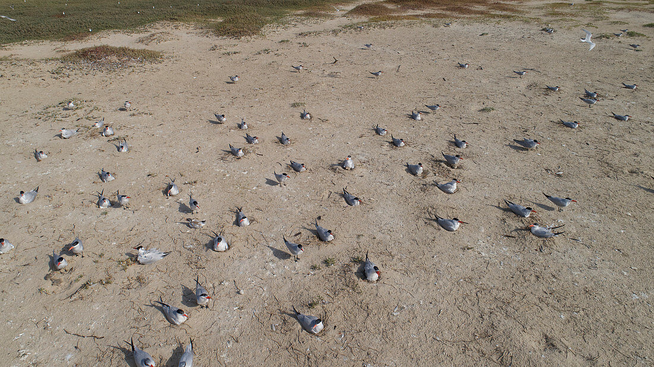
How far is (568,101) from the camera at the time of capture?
1415cm

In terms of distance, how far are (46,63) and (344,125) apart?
71.6ft

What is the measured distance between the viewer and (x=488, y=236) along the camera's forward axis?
793cm

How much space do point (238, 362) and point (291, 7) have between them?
1553 inches

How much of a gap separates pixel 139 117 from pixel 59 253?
8.26 m

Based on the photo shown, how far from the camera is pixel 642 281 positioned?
661 centimetres

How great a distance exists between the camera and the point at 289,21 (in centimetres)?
3083

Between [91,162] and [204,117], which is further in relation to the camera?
[204,117]

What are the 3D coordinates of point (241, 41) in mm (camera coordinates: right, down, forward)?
(-7022, -11639, 25328)

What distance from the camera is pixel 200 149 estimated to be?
1167cm

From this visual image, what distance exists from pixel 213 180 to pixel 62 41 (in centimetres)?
2675

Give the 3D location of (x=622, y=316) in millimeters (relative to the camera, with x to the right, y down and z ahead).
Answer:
(5738, 2583, 6023)

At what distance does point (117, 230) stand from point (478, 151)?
1165cm

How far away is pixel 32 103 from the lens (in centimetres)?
1559

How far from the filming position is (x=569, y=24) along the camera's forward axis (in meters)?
25.9

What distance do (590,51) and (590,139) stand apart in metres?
13.1

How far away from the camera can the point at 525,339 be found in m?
5.75

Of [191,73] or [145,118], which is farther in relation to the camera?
[191,73]

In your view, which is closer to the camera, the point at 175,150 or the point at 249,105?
the point at 175,150

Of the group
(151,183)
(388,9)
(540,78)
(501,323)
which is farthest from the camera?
(388,9)

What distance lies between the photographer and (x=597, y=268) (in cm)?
694

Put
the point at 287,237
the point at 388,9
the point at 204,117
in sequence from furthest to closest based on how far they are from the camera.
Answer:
the point at 388,9 > the point at 204,117 > the point at 287,237

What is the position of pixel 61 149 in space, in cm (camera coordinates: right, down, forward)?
(-1011, -128, 1180)
